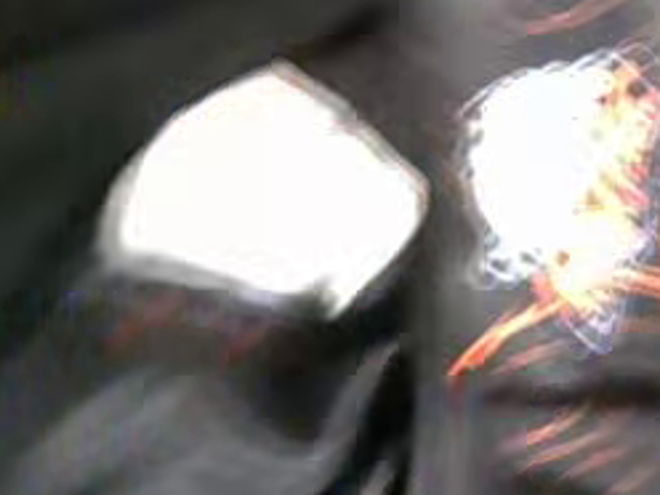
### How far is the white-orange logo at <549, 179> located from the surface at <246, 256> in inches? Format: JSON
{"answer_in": 3.2}

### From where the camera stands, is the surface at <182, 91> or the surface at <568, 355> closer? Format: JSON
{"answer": "surface at <182, 91>"}

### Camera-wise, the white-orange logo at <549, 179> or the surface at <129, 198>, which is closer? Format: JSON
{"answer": "surface at <129, 198>"}

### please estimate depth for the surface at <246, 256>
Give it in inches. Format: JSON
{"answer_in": 6.8}

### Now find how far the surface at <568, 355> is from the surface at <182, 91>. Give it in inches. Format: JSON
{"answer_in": 4.6}

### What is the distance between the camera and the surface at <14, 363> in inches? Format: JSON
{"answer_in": 6.2}

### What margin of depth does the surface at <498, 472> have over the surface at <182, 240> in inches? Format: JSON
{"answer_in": 1.7}

